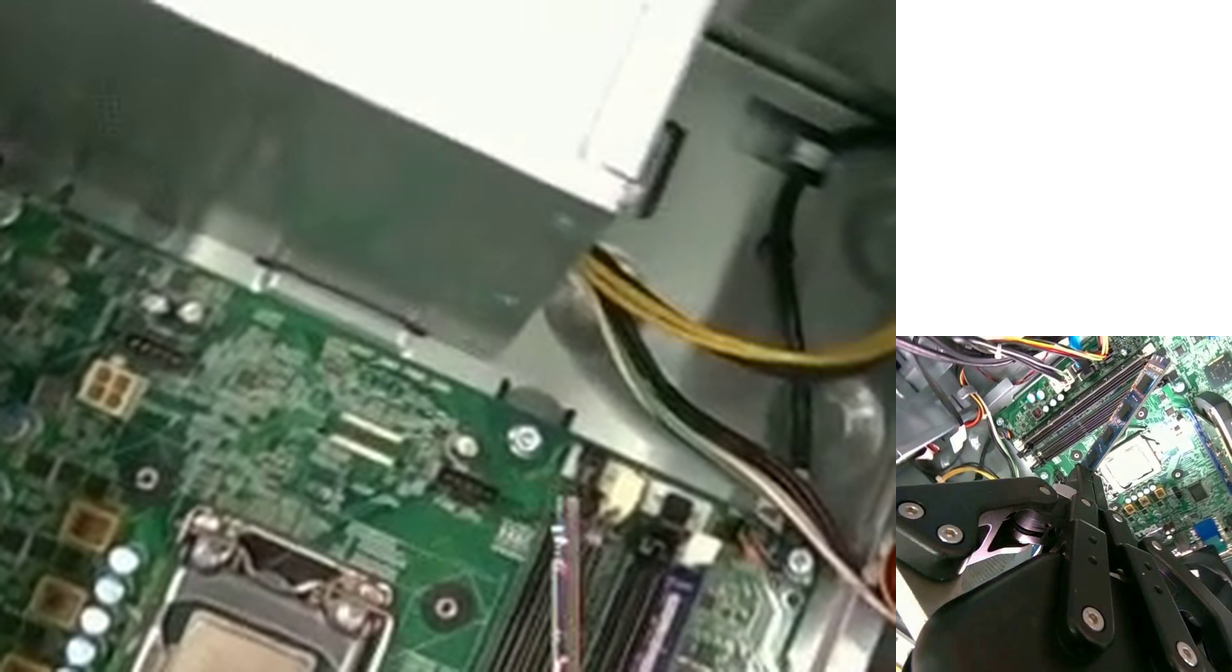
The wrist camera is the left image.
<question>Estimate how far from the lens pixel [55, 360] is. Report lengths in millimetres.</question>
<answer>Around 292 millimeters</answer>
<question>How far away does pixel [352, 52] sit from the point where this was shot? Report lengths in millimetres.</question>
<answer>Around 160 millimeters</answer>
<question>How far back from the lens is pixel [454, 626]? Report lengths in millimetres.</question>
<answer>Around 288 millimeters</answer>
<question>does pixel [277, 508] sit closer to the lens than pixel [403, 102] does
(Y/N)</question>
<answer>N</answer>
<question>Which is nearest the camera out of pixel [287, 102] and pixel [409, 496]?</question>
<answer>Pixel [287, 102]</answer>
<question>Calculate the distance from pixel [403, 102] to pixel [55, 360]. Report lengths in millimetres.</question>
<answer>Around 161 millimeters</answer>
